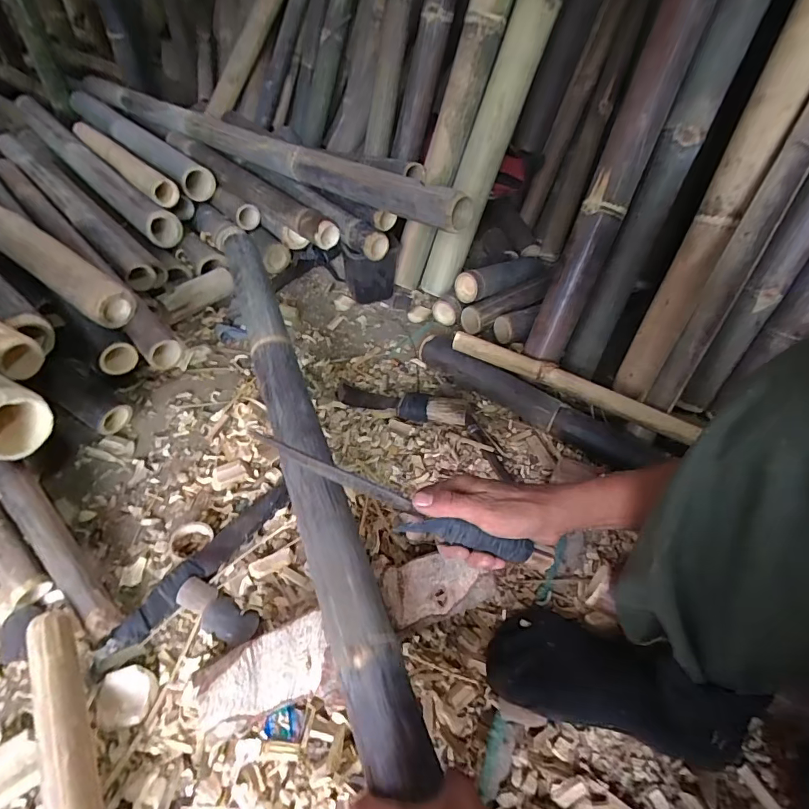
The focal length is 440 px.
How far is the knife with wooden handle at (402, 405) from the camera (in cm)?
74.5
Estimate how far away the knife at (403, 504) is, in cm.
40.9
